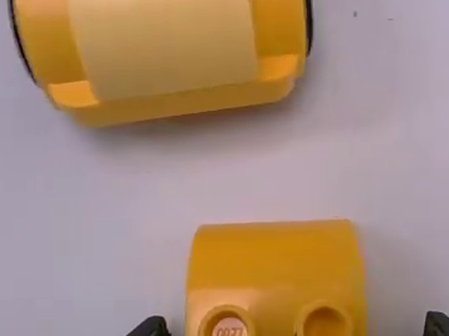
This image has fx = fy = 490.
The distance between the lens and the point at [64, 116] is 127 mm.
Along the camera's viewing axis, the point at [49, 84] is 100 mm out.
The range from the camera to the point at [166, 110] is 105 mm.
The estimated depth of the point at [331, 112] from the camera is 118 mm.
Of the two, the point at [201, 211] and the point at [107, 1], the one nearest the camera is the point at [107, 1].
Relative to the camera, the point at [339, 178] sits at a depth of 112 mm.
